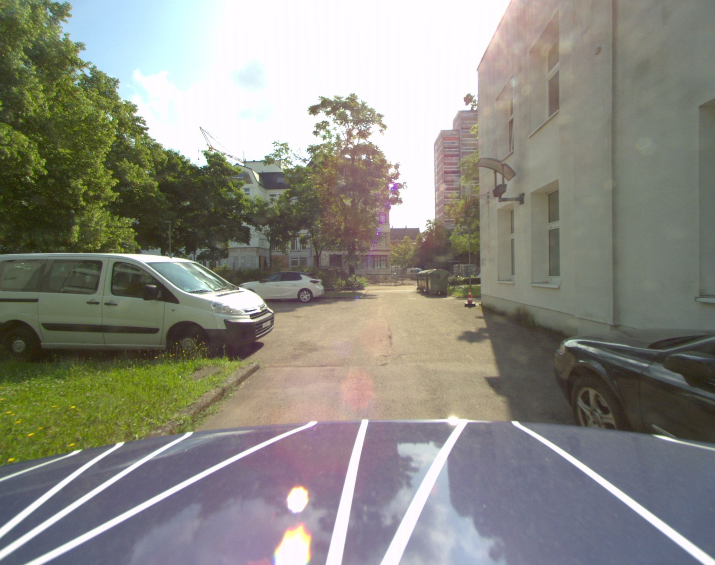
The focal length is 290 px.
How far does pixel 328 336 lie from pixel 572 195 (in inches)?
242

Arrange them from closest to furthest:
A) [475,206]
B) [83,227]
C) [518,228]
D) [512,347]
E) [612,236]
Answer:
[612,236]
[512,347]
[518,228]
[83,227]
[475,206]

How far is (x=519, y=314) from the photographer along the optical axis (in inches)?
315

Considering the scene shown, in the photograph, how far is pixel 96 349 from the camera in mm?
4878

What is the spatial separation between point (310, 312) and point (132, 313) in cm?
672

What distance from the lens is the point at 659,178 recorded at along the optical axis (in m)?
3.73

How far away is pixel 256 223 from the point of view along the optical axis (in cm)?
2028

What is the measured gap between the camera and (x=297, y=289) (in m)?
13.1

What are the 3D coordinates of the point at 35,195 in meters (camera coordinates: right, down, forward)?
(-10.54, -2.85, 9.83)

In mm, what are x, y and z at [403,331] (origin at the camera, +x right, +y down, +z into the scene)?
(1274, 1339, 8081)

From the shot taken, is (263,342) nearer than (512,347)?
Yes

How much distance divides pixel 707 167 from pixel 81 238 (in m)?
16.1

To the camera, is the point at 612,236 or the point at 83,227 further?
the point at 83,227

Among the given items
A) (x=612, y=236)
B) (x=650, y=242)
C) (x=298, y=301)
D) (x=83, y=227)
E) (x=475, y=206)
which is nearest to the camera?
(x=650, y=242)

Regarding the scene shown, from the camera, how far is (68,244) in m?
10.4

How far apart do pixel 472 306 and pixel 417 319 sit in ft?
14.7

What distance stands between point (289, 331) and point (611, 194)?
290 inches

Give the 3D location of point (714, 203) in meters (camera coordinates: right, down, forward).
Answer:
(4.07, -0.89, 3.20)

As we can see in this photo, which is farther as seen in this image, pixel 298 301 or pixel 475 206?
pixel 475 206

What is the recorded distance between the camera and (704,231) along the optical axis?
3289 mm

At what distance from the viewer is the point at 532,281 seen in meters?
7.87

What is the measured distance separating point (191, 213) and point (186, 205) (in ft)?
16.2

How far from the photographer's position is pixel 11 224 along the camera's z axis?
9.50 m
